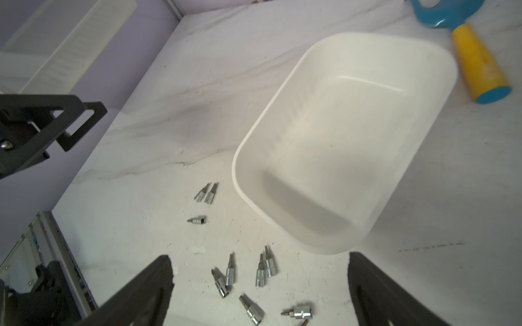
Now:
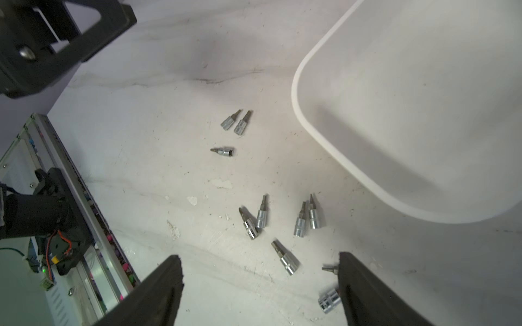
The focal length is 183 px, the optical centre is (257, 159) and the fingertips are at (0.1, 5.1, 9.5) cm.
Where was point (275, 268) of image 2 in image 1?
[245, 322]
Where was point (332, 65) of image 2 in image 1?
[265, 142]
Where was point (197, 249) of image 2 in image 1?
[179, 318]
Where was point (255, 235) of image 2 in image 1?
[225, 292]
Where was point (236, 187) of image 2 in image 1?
[209, 251]
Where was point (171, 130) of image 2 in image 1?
[156, 208]
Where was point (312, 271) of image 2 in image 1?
[275, 319]
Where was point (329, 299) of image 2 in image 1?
out of view
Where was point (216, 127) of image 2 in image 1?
[191, 200]
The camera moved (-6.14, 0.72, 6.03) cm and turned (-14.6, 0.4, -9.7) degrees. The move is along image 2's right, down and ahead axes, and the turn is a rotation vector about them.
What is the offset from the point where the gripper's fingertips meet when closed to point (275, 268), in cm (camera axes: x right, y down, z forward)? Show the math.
In image 1: (245, 322)
Lens distortion: small
Corrected for the turn = (245, 322) rotated by (14.6, -0.4, 9.7) degrees = (226, 249)
Parallax in x = 226 - 275 = -49 px
Pixels from centre = 226 - 257 = -31 px
Depth = (focal length * move right - pixels from centre * move ahead) / parallax = (183 * (-6.14) - (-31) * 6.03) / (-49) = (-1123.62 - (-186.93)) / (-49) = -936.69 / (-49) = 19.1 cm
Right of the camera ≈ 1.9 cm
Down from the camera ≈ 10.7 cm
From the fingertips = (right, down, depth) - fingertips = (1.9, 10.7, 19.1) - (0.1, 5.1, 9.5) = (1.8, 5.6, 9.6) cm
If I closed now, would that point be between the fingertips? no
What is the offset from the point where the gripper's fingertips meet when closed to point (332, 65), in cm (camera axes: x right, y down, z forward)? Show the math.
In image 1: (265, 142)
Lens distortion: small
Corrected for the turn = (265, 142) rotated by (14.6, -0.4, 9.7) degrees = (271, 95)
Parallax in x = 271 - 332 = -61 px
Pixels from centre = 271 - 257 = 14 px
Depth = (focal length * move right - pixels from centre * move ahead) / parallax = (183 * (-6.14) - 14 * 6.03) / (-61) = (-1123.62 - 84.42) / (-61) = -1208.04 / (-61) = 19.8 cm
Right of the camera ≈ 8.0 cm
Down from the camera ≈ -9.5 cm
From the fingertips = (right, down, depth) - fingertips = (8.0, -9.5, 19.8) - (0.1, 5.1, 9.5) = (7.9, -14.6, 10.3) cm
If I closed now, would that point be between the fingertips? no
